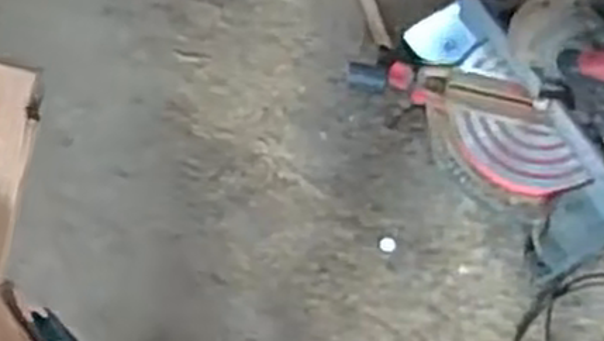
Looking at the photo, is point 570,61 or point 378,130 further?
point 378,130

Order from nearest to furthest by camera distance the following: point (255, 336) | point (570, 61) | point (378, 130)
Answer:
1. point (570, 61)
2. point (255, 336)
3. point (378, 130)

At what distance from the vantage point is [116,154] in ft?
5.23

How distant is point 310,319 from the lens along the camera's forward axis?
157.7 cm

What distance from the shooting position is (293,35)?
172.9 cm

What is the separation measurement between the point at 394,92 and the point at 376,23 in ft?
0.41

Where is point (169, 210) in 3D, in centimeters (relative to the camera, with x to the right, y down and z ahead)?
(-20.3, 6.1, 158.2)

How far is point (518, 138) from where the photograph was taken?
5.259 feet

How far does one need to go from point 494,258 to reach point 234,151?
1.476ft

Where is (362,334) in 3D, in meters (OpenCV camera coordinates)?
(0.092, 0.248, 1.572)

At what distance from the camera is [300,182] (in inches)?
65.65

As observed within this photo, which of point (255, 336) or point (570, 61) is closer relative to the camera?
point (570, 61)

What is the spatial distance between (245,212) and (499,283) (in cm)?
40.6

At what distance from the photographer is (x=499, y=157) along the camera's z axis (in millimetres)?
1606

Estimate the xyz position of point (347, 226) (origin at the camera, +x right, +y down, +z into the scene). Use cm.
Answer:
(7.1, 8.7, 161.5)

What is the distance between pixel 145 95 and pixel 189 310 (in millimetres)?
363

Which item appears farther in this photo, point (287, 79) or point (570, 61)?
point (287, 79)

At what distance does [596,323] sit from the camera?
1.59 metres

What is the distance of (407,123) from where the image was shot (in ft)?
5.66

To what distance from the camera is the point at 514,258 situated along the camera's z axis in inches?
62.96

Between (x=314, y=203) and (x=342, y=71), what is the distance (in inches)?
8.81

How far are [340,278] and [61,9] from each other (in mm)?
650

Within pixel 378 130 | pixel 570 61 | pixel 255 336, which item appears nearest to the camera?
pixel 570 61
